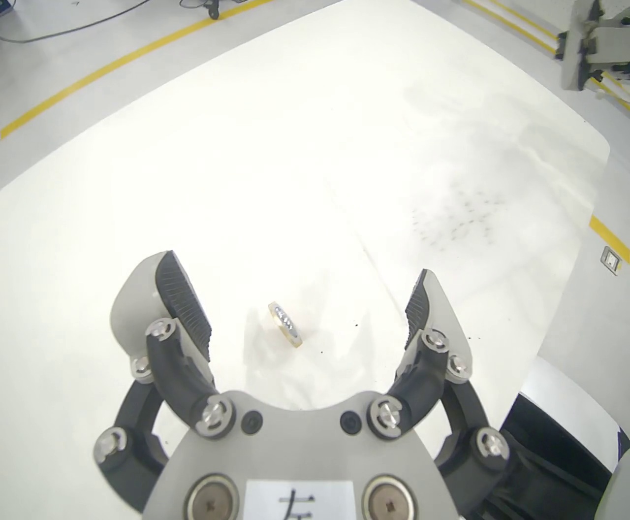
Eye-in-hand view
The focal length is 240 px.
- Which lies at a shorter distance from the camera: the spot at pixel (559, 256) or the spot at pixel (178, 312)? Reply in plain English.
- Looking at the spot at pixel (559, 256) and the spot at pixel (178, 312), the camera sits closer to the spot at pixel (178, 312).
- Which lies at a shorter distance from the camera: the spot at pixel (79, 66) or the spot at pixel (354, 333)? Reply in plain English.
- Looking at the spot at pixel (79, 66) and the spot at pixel (354, 333), the camera sits closer to the spot at pixel (354, 333).
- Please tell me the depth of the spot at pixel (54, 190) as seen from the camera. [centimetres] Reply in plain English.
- The spot at pixel (54, 190) has a depth from the camera of 26.2cm.
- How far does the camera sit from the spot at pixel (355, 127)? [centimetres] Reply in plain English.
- The camera is separated from the spot at pixel (355, 127) by 32.1cm.
